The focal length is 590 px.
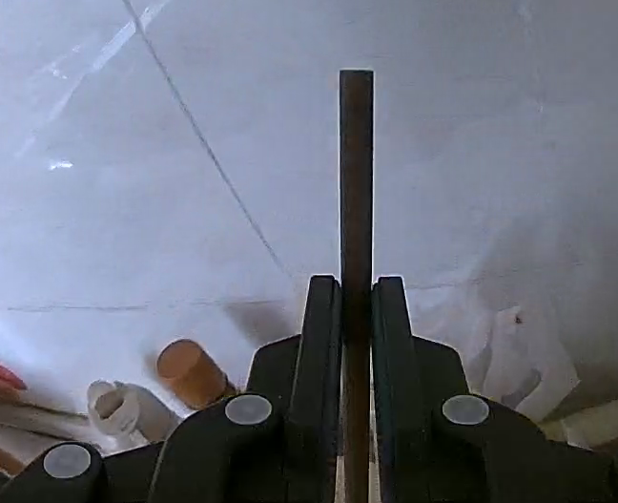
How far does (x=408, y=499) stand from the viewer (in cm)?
7.0

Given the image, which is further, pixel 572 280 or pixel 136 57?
pixel 572 280

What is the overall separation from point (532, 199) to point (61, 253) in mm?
302

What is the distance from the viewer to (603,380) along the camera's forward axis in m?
0.35

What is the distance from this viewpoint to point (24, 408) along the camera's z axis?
0.68 meters

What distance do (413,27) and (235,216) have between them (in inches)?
5.67

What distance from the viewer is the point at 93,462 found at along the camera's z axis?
73 millimetres

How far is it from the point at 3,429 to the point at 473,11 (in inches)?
31.09

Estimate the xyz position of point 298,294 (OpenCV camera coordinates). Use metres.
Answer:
(-0.006, 0.025, 0.348)

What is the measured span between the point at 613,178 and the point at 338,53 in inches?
5.30

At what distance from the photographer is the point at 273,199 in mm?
295

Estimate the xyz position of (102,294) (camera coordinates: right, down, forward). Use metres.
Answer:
(-0.148, 0.034, 0.407)

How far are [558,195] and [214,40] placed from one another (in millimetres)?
168

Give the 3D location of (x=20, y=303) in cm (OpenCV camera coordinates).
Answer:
(-24.6, 5.3, 46.3)

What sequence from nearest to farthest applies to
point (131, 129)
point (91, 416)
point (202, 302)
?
point (131, 129), point (202, 302), point (91, 416)

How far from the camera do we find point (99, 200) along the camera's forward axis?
0.33 metres

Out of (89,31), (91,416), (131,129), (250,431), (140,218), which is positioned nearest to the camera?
(250,431)

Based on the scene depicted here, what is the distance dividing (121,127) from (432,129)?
0.15 metres

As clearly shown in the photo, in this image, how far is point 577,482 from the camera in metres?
0.07

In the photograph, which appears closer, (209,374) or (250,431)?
(250,431)

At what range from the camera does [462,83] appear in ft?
0.73

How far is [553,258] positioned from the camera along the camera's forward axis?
281 mm

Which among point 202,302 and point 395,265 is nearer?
point 395,265
